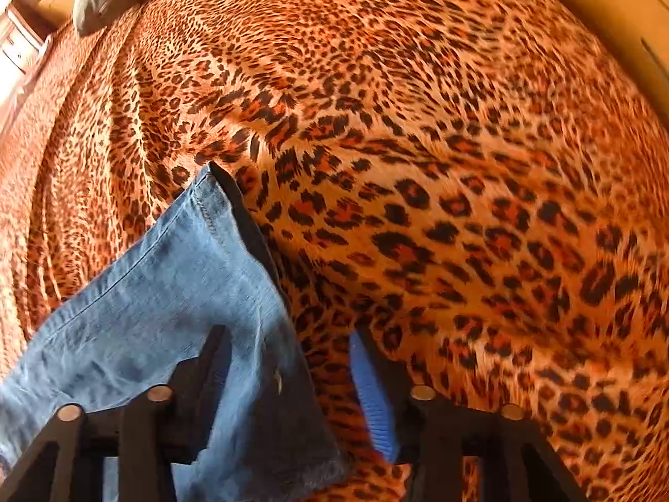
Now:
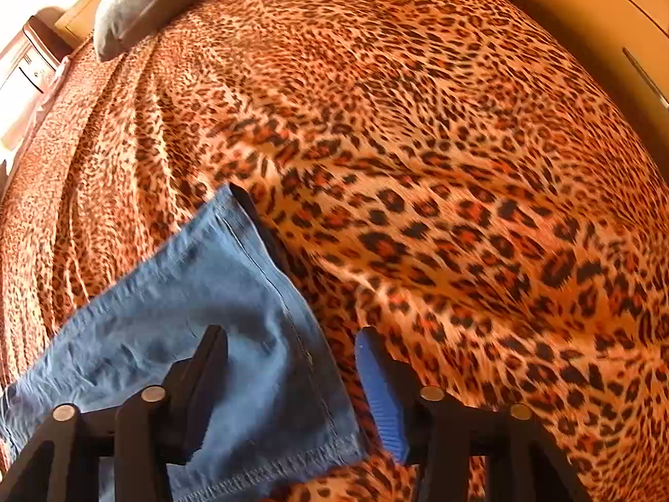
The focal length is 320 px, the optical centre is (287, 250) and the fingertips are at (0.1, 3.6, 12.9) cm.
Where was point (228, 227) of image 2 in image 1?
[202, 210]
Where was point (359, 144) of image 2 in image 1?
[371, 122]
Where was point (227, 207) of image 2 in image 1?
[202, 185]
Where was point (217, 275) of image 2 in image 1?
[190, 272]
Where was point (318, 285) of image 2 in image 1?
[322, 297]
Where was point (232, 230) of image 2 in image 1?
[206, 213]
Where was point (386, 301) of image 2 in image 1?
[407, 320]
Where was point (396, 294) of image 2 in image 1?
[420, 314]
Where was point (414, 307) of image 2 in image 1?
[442, 329]
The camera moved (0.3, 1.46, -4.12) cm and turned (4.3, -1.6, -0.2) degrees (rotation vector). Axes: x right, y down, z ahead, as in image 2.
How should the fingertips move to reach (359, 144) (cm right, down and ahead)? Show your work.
Match in image 1: (371, 122)
Lens distortion: too large to triangulate
Estimated depth ≈ 22.9 cm
Right of the camera ≈ 5.4 cm
Down from the camera ≈ -8.0 cm
Offset = (right, down, depth) - fingertips = (5.4, -8.0, 22.9) - (0.1, 3.6, 12.9) = (5.3, -11.6, 10.0) cm
If I closed now, would that point be between the fingertips? no
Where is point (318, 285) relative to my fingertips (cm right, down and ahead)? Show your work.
Match in image 1: (322, 297)
Lens distortion: small
Corrected for the turn = (322, 297) rotated by (-4.3, 1.6, 0.2) degrees = (331, 322)
Disparity in y = 322 - 285 = 37 px
Pixels from centre = 322 - 250 = 72 px
Depth = (focal length * move down - pixels from centre * move ahead) / disparity = (320 * 1.46 - 72 * (-4.12)) / 37 = (467.2 - (-296.64)) / 37 = 763.84 / 37 = 20.6 cm
Right of the camera = (x - centre x) * depth / focal length = (318 - 287) * 20.6 / 320 = 2.0 cm
Down from the camera = (y - centre y) * depth / focal length = (285 - 250) * 20.6 / 320 = 2.3 cm
Offset = (right, down, depth) - fingertips = (2.0, 2.3, 20.6) - (0.1, 3.6, 12.9) = (1.9, -1.3, 7.7) cm
If I closed now, would that point be between the fingertips? no
